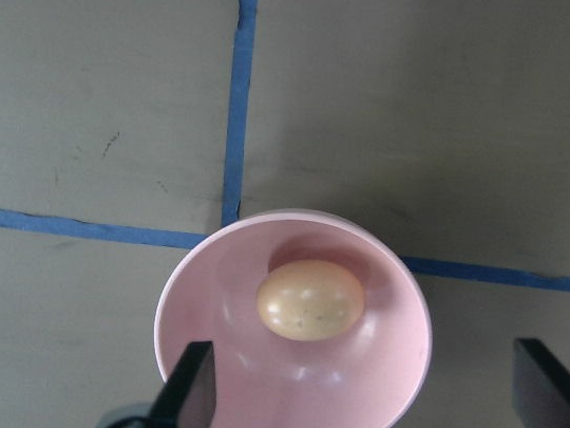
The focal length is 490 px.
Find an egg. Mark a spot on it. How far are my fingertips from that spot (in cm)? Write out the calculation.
Where the fingertips would meet: pixel (360, 351), depth ≈ 16.0 cm
Egg: pixel (309, 300), depth ≈ 25.1 cm
Forward = object depth - fingertip depth = 25.1 - 16.0 = 9.1 cm
Right of the fingertips ≈ -1.9 cm
Down from the fingertips ≈ 0.7 cm
Total distance = sqrt(forward^2 + right^2 + down^2) = sqrt(9.1^2 + (-1.9)^2 + 0.7^2) = 9.3 cm
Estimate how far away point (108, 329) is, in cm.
29.7
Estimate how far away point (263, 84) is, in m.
0.264
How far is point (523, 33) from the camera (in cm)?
25.7
